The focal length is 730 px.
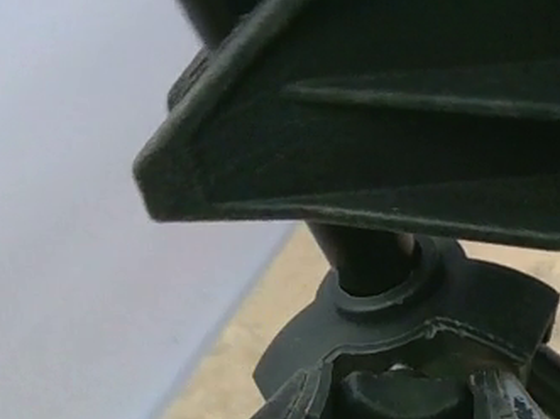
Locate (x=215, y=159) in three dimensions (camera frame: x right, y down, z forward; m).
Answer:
(-0.010, -0.008, 0.126)

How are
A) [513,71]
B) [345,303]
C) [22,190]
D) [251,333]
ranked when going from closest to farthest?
[513,71]
[345,303]
[22,190]
[251,333]

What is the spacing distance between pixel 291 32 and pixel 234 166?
0.086ft

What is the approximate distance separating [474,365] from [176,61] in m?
0.54

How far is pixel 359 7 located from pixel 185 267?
549 mm

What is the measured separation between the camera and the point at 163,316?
2.042 feet

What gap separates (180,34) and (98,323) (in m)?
0.25

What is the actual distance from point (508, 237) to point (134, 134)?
52.6 centimetres

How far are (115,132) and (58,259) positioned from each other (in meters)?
0.11

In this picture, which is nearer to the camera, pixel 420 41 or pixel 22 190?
pixel 420 41

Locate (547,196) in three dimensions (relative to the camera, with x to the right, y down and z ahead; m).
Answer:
(0.042, -0.002, 0.111)

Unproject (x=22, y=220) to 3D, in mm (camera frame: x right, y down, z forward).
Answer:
(-170, 9, 548)

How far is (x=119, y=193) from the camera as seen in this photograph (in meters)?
0.60

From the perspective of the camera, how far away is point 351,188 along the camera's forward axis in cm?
12.4

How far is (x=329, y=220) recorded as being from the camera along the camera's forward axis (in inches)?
4.96

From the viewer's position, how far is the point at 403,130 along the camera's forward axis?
0.12 meters

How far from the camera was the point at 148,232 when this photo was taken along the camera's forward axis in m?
0.62

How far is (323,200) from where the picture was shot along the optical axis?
125 millimetres

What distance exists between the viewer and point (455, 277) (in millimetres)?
149

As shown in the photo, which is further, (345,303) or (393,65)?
(345,303)

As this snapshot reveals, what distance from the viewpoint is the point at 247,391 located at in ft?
1.81

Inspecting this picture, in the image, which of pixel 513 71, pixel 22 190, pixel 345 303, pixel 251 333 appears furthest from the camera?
pixel 251 333

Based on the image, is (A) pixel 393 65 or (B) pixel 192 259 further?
(B) pixel 192 259
